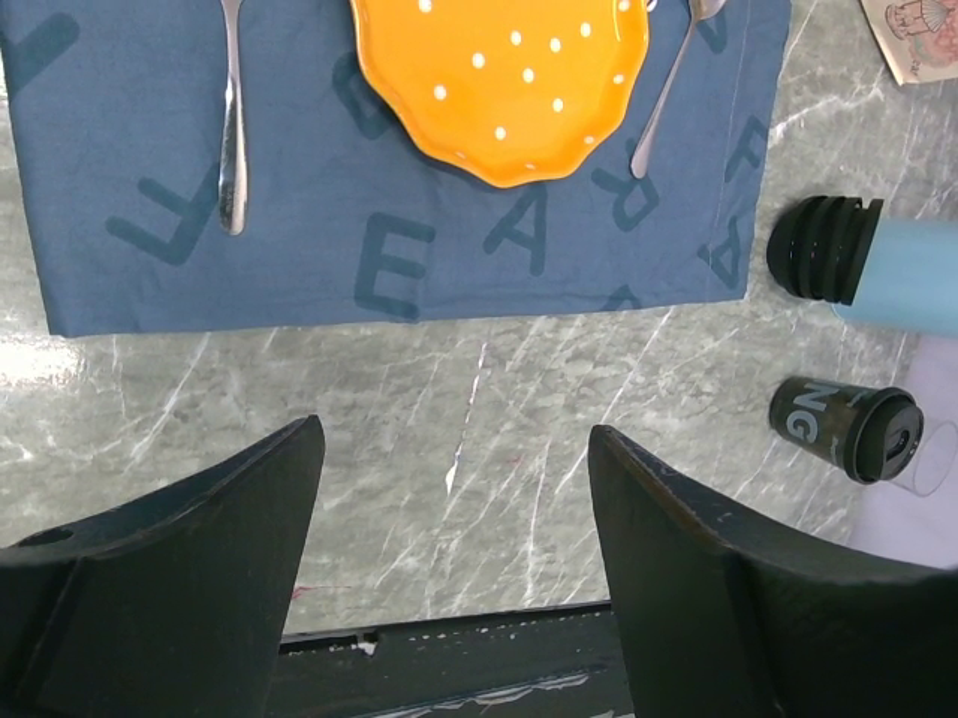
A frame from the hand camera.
distance, fingertips to the blue placemat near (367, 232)	0.216 m
